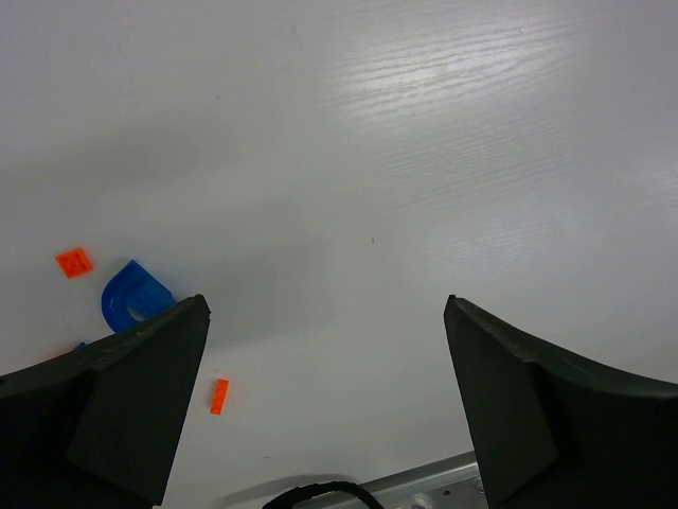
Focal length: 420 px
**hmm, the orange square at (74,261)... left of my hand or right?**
Confirmed: left.

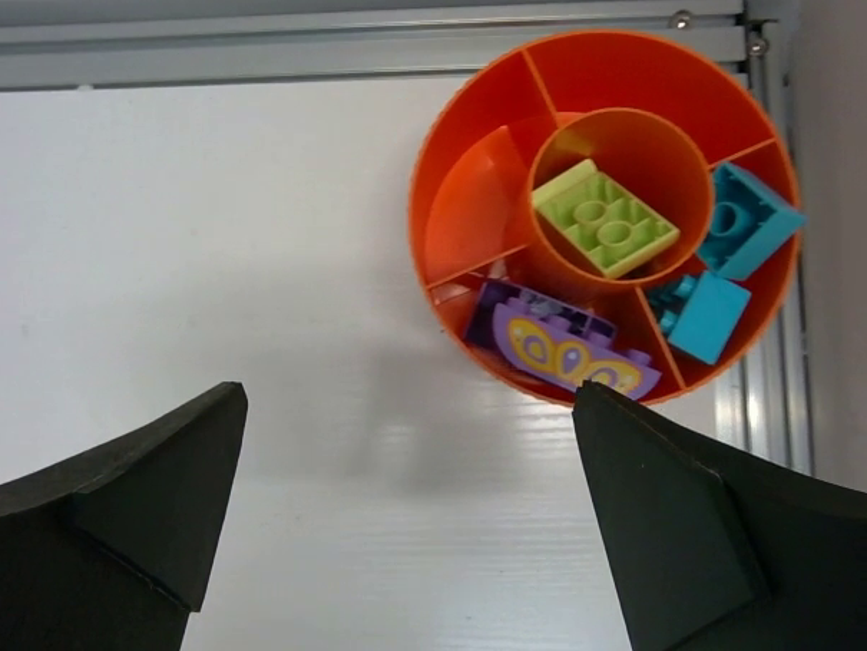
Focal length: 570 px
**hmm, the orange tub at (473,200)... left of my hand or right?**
Confirmed: right.

